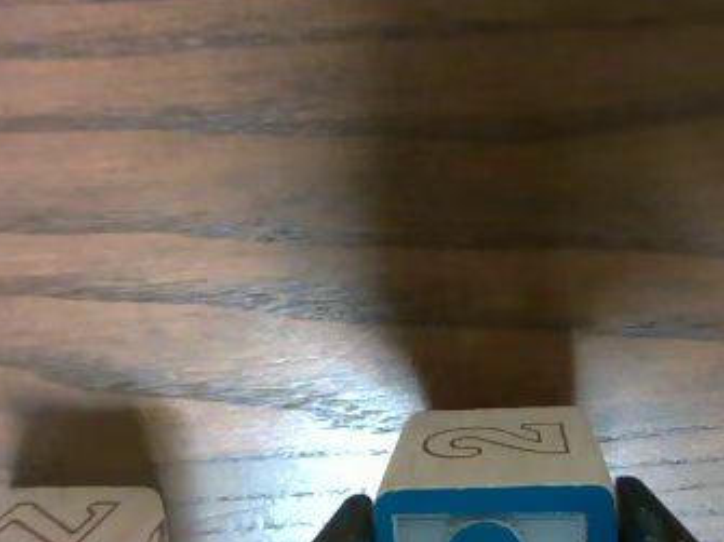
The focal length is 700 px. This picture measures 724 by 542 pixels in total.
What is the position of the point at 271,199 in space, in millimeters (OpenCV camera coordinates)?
(-15, -12, 123)

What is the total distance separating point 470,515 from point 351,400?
0.049 m

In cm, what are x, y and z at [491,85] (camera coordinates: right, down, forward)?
(2.1, -3.0, 11.3)

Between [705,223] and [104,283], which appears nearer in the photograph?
[705,223]

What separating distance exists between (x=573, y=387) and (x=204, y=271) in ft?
0.222

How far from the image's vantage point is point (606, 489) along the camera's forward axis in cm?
7.8

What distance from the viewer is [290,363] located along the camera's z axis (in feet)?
0.420

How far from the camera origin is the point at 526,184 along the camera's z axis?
0.115 metres

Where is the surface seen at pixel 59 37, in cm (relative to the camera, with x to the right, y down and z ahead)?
(-4.9, -3.8, 12.5)

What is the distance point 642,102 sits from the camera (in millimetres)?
109

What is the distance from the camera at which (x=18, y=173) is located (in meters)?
0.130

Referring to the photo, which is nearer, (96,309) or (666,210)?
(666,210)

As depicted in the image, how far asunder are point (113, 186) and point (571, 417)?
86 mm

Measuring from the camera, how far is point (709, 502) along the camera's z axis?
11.9cm

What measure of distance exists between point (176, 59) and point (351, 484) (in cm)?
8.0

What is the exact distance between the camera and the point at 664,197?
0.111m

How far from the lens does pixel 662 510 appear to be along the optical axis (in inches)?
3.01

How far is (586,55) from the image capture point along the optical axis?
4.32 inches

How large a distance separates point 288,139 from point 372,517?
64mm

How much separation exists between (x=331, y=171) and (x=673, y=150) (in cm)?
5.7
